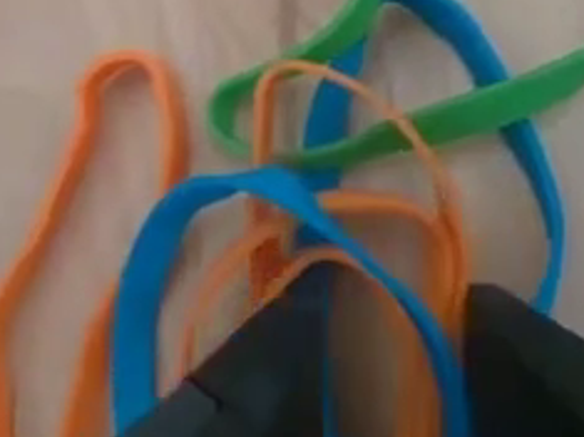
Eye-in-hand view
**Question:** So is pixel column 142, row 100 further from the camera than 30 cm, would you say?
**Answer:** No.

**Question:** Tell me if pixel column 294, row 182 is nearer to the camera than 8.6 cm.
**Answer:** No.

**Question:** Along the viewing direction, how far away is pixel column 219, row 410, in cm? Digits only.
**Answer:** 6.9

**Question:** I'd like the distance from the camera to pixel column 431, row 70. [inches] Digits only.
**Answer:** 4.8

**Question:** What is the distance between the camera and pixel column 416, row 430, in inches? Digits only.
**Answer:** 4.4

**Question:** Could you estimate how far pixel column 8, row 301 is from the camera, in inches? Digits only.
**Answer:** 5.4

